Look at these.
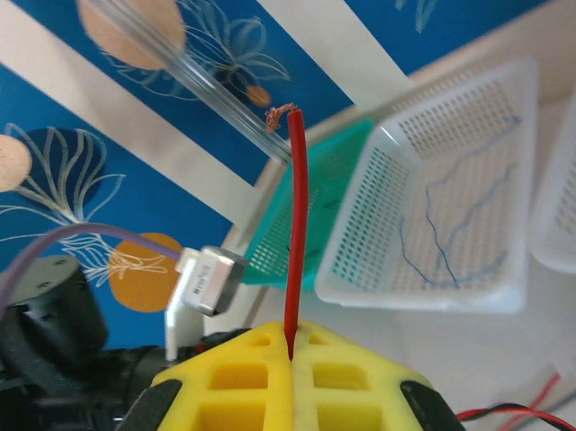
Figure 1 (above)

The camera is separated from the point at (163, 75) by 790 mm.
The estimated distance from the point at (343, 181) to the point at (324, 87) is 213 mm.
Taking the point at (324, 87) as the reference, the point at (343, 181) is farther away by 107 mm.
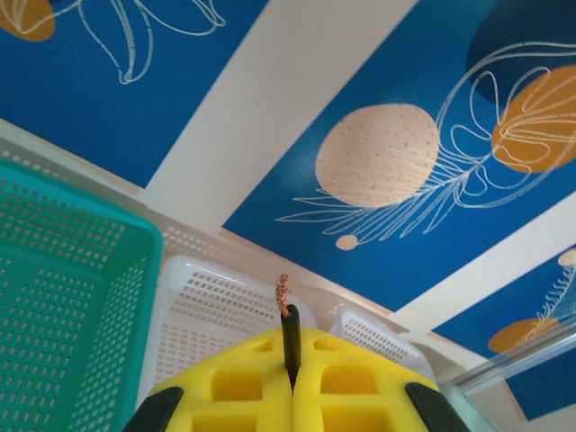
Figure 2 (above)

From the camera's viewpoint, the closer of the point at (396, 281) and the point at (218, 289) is the point at (218, 289).
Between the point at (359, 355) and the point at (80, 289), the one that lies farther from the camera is the point at (80, 289).
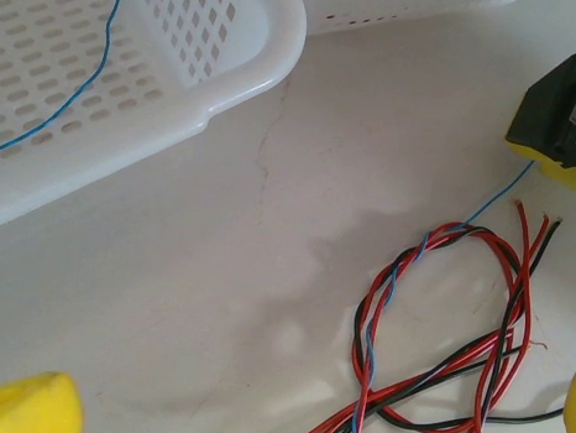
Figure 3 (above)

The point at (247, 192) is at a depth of 281 mm.
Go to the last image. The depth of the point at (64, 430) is 93 mm.
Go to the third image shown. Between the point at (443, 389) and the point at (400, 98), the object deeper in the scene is the point at (400, 98).
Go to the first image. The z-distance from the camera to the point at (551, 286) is 365 mm.
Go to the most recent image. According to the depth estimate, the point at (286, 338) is 261 mm from the camera.
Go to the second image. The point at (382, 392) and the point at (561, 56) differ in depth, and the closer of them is the point at (382, 392).
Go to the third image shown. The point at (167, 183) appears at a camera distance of 273 mm.
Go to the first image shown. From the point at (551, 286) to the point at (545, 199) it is 113 mm.
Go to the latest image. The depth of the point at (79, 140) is 165 mm.
